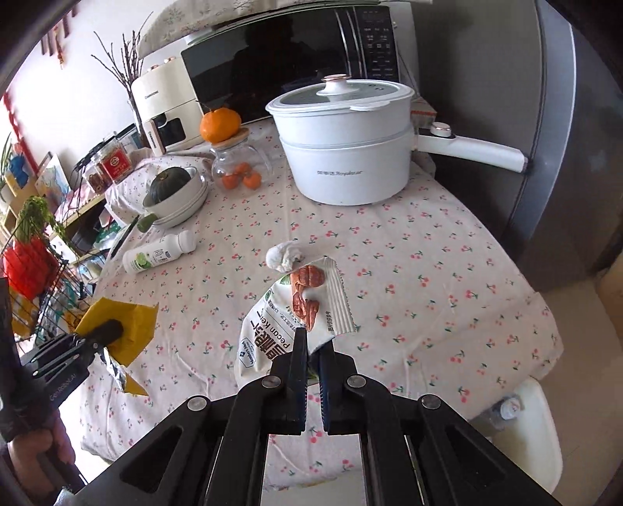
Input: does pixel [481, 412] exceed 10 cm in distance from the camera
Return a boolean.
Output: true
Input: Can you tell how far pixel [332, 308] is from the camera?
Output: approx. 11.9 cm
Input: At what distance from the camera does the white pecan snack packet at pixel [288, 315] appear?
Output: approx. 12.9 cm
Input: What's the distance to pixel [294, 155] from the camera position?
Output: approx. 33.1 cm
